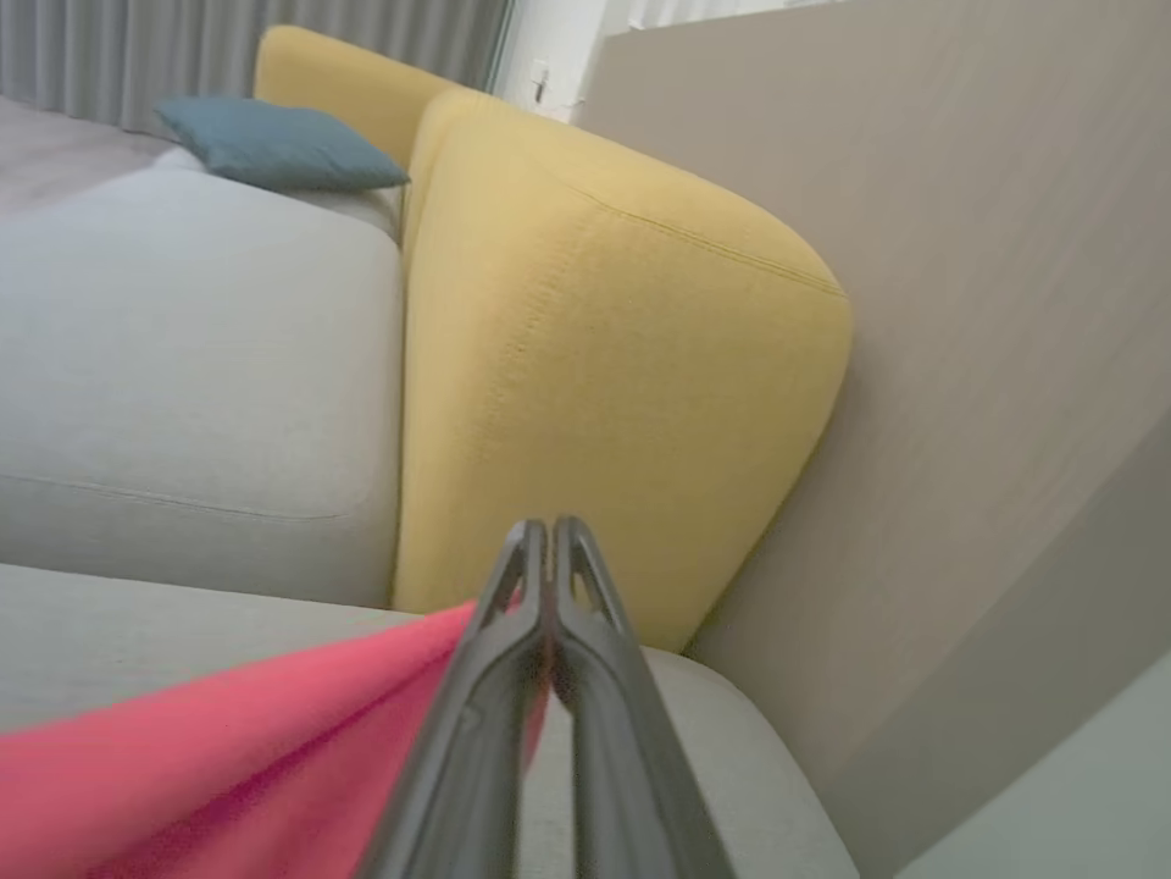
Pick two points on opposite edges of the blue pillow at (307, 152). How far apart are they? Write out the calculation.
Real size ≈ 51.8 cm
Edges: (172, 130), (398, 167)
Size in the image = √((398 − 172)² + (167 − 130)²) = 229 px
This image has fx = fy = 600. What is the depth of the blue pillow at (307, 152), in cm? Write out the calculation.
Depth = focal length × real size / size in the image = 600 × 51.8 / 229 = 135.7 cm
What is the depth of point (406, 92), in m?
2.283
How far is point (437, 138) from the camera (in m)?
1.374
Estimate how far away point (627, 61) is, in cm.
121.9
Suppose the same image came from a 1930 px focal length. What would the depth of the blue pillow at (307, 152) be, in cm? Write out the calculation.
Depth = focal length × real size / size in the image = 1930 × 51.8 / 229 = 436.6 cm
